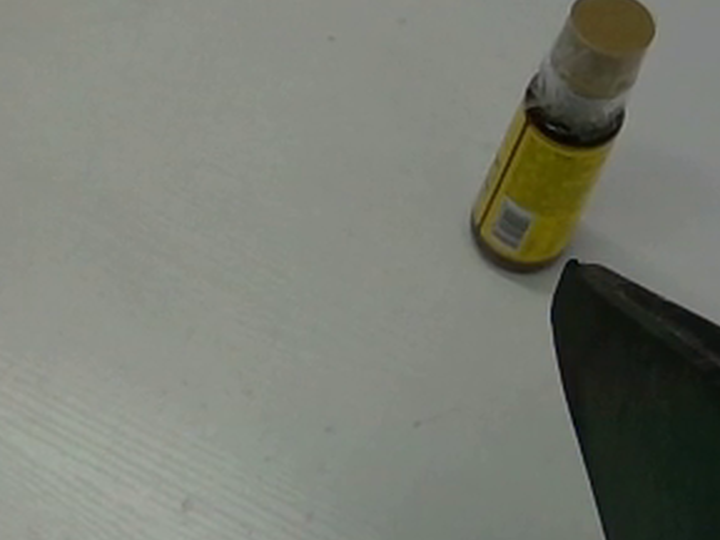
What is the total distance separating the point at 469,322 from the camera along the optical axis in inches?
17.17

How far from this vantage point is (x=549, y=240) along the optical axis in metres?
0.420

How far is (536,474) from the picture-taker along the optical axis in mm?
410

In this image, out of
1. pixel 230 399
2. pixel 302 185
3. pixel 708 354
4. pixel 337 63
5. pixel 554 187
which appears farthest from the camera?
pixel 337 63

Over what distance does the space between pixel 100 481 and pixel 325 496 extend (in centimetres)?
8.9

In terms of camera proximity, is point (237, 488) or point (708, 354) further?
point (237, 488)

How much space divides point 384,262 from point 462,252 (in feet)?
0.116

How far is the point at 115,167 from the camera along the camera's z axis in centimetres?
45.5

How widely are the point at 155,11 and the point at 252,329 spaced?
0.611ft

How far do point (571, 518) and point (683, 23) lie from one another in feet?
0.870

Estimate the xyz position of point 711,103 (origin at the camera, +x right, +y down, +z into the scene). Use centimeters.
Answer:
(17.2, -8.3, 49.6)

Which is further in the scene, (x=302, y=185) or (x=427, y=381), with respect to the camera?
(x=302, y=185)

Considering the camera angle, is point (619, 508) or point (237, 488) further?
point (237, 488)

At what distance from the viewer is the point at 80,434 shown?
401 millimetres

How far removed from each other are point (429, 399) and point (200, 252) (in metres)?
0.118

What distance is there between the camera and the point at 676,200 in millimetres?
470

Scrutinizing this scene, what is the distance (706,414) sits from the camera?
10.3cm

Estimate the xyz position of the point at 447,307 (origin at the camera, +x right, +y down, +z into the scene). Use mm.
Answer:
(37, 15, 438)

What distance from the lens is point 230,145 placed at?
0.466m

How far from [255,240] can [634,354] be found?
1.094 feet

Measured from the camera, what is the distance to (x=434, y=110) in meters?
0.483

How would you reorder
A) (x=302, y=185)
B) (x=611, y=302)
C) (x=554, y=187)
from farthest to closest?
(x=302, y=185), (x=554, y=187), (x=611, y=302)

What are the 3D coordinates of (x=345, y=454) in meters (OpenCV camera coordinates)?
(-0.007, 0.073, 0.407)
